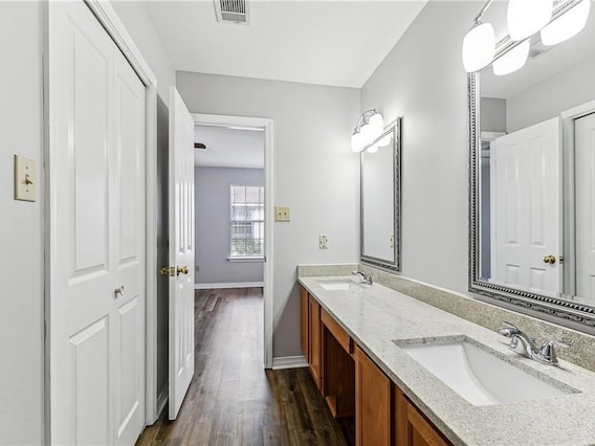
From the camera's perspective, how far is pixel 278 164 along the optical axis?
2.76 m

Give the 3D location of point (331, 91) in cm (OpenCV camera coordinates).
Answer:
(31, -116, 286)

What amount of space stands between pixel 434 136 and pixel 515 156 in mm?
611

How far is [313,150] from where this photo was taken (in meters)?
2.82

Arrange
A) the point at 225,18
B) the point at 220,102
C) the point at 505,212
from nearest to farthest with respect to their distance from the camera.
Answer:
the point at 505,212 < the point at 225,18 < the point at 220,102

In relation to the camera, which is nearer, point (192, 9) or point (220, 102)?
point (192, 9)

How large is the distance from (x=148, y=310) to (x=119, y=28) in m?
1.45

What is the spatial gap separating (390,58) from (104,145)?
1942 millimetres

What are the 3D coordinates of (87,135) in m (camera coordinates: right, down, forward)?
(-0.79, -0.33, 1.25)

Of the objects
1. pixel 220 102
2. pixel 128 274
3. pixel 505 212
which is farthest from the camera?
pixel 220 102

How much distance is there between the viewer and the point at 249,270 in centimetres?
666

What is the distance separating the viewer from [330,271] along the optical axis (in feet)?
9.18

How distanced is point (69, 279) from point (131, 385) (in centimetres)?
92

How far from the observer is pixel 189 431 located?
1.90m

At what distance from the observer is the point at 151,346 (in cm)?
194

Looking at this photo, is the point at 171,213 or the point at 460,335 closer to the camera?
the point at 460,335

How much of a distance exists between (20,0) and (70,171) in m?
0.48

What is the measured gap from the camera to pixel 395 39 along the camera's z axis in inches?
85.0

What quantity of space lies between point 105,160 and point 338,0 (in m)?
1.48

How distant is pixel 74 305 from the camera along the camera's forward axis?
115 cm

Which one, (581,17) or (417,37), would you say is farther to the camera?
(417,37)

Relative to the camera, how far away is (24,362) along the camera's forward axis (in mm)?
889

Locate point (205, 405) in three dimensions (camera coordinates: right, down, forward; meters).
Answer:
(-0.61, 1.21, 2.17)
